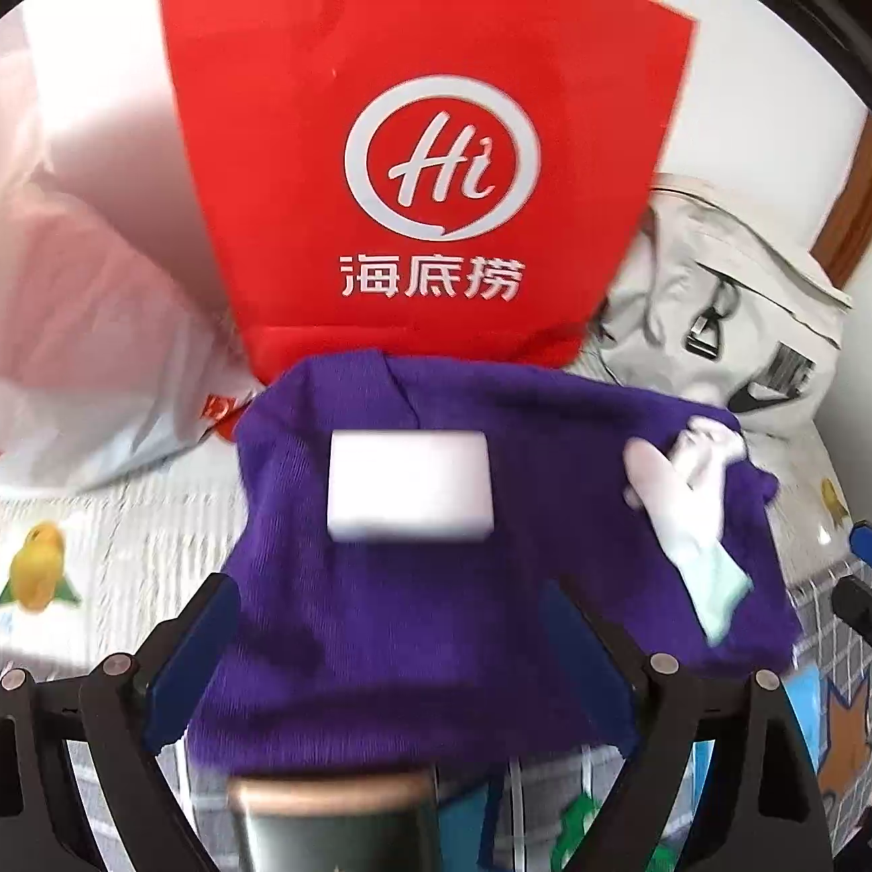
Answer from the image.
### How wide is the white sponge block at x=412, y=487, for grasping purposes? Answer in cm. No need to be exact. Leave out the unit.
6

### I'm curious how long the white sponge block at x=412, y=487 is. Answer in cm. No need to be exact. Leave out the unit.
8

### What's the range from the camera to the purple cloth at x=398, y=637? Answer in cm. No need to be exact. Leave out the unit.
19

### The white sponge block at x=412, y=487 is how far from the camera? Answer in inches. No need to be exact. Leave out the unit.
8

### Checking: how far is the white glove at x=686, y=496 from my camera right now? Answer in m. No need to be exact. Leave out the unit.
0.19

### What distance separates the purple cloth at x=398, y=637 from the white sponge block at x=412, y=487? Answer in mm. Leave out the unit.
75

